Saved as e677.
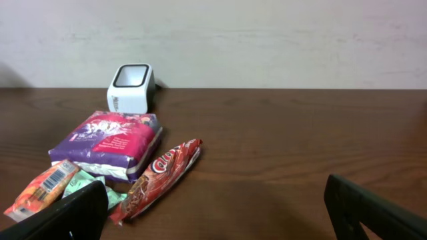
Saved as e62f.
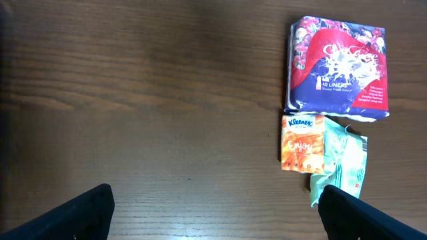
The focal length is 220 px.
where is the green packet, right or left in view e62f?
right
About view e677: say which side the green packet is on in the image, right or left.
left
